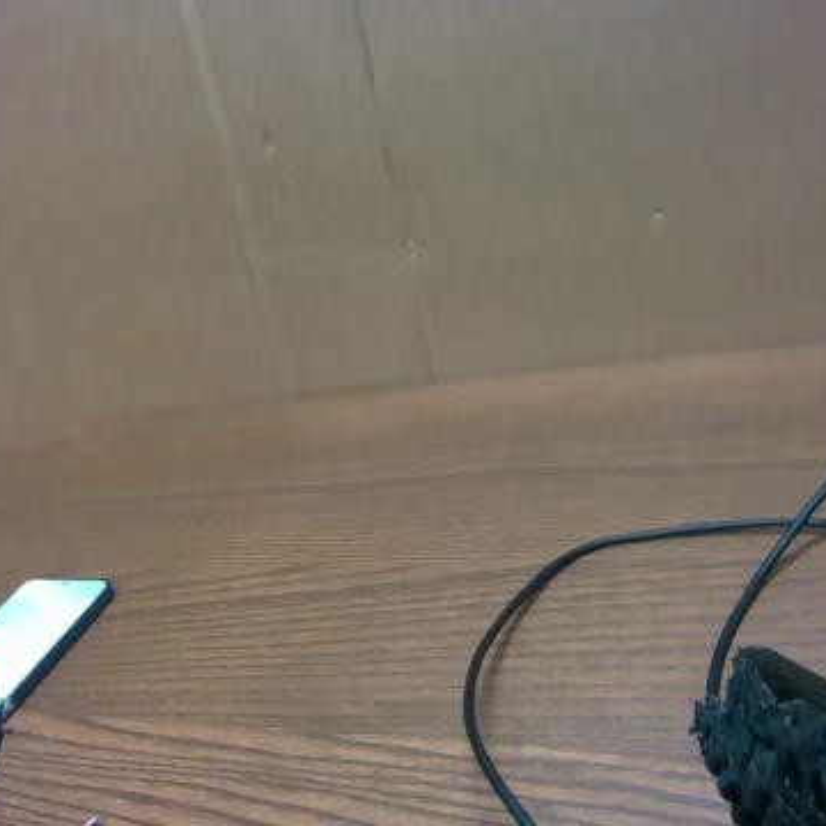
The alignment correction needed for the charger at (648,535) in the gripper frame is 15 cm to the right and 16 cm down.
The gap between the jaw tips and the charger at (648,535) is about 34 cm.
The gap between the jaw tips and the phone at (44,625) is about 41 cm.
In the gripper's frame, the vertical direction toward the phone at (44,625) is down.
